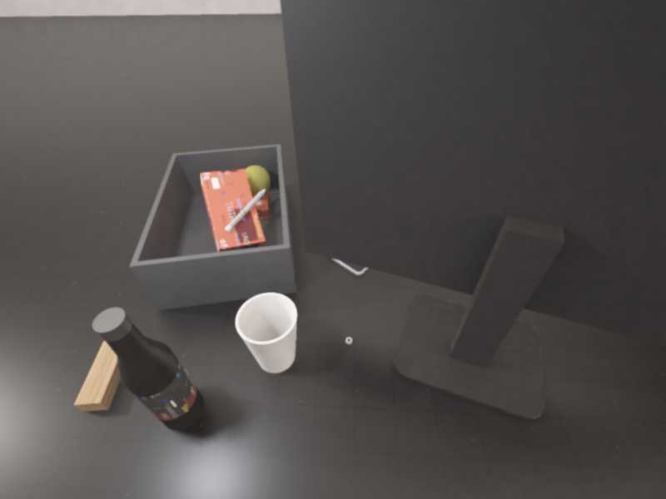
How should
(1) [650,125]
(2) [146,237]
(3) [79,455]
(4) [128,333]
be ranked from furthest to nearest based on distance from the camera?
1. (2) [146,237]
2. (3) [79,455]
3. (4) [128,333]
4. (1) [650,125]

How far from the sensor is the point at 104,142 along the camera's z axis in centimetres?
113.0

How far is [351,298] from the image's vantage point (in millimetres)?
643

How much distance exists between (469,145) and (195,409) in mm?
488

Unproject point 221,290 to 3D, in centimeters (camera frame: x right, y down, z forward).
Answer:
(-20.6, 7.6, 61.9)

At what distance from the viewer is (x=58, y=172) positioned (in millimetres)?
995

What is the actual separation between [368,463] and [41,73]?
89.51 inches

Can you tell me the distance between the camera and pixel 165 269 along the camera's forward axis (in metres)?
0.563

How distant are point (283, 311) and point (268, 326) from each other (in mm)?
47

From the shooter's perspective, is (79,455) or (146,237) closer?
(79,455)

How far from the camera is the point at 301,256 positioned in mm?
726

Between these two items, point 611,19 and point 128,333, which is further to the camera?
point 128,333

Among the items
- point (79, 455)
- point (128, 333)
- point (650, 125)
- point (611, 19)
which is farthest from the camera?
point (79, 455)

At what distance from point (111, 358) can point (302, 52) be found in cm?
52.8

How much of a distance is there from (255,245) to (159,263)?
7.66 inches

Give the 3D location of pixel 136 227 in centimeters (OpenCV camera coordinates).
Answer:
(-47.1, -5.3, 80.6)

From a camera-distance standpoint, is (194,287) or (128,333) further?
(194,287)

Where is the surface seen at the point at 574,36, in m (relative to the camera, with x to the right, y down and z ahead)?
(0.182, -0.162, 0.255)

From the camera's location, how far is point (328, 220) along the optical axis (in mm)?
475

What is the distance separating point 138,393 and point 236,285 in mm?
251

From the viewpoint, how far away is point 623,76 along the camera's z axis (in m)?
0.260

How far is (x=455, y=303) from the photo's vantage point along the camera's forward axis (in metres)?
0.620

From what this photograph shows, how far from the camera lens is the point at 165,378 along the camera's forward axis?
0.399 metres
